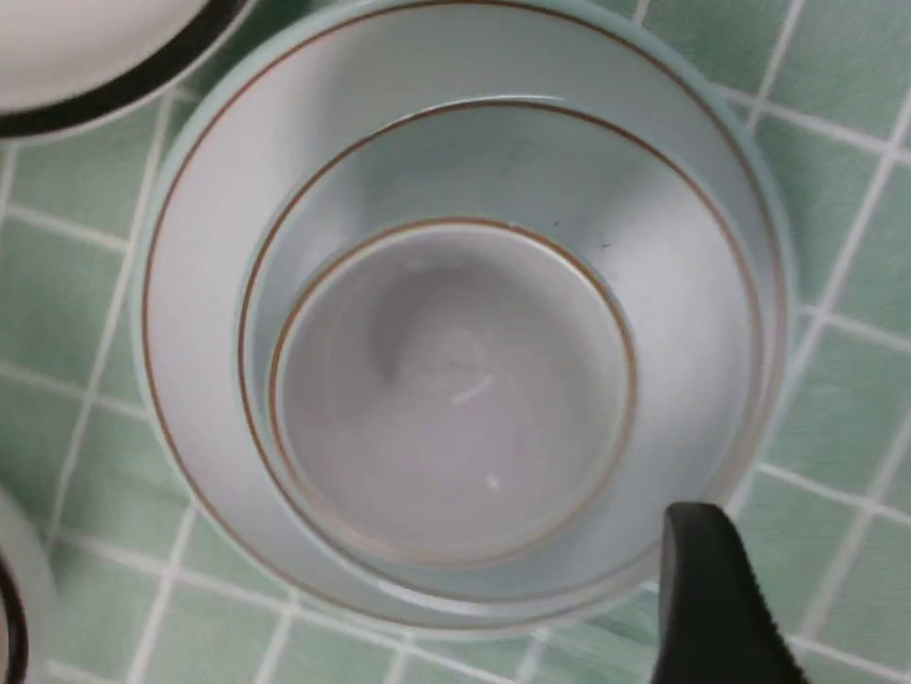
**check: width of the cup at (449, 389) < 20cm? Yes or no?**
yes

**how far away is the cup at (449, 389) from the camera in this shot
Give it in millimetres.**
245

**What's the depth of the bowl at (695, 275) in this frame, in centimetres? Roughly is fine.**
23

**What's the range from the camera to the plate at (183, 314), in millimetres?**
230

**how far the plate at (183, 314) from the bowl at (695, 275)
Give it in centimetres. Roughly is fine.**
14

